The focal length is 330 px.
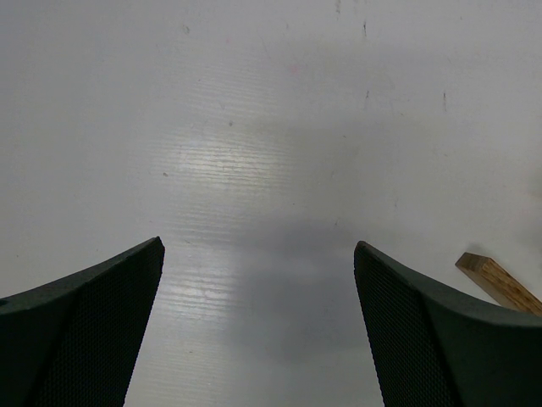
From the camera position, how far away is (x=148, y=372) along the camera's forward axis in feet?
0.857

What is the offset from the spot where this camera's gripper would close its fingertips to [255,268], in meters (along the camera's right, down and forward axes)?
(-0.006, 0.032, 0.114)

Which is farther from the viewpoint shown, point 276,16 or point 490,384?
point 276,16

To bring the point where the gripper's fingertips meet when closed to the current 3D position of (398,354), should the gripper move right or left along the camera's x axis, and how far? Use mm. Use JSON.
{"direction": "right", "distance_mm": 43}

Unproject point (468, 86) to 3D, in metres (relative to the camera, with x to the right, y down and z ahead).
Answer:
(0.163, -0.097, 0.269)

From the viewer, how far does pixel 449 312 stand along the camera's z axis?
0.233ft

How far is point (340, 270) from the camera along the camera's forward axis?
0.266 metres

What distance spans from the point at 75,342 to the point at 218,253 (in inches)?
7.05

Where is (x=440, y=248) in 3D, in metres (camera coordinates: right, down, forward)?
(0.140, 0.035, 0.269)

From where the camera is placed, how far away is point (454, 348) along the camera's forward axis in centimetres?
6.7

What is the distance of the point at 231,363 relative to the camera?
264 millimetres

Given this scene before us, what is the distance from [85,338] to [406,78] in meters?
0.277

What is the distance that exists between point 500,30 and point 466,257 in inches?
7.38

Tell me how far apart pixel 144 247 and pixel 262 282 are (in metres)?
0.148

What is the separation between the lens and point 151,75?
0.260 meters

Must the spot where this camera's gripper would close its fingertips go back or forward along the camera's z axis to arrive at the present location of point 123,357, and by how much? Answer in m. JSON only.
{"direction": "back", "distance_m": 0.039}

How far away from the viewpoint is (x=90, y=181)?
0.259m

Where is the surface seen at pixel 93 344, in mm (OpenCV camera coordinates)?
(-49, 39, 92)

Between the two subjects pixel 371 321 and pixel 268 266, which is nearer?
pixel 371 321

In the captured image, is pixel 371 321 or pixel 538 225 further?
pixel 538 225

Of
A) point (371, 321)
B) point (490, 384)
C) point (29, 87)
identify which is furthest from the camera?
point (29, 87)

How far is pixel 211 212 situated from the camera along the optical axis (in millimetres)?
262

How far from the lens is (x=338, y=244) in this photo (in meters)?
0.266

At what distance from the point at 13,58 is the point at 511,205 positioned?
416mm

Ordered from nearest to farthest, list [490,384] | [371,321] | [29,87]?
1. [490,384]
2. [371,321]
3. [29,87]

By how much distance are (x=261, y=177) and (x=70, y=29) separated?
189 millimetres

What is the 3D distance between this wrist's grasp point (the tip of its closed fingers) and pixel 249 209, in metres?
0.115
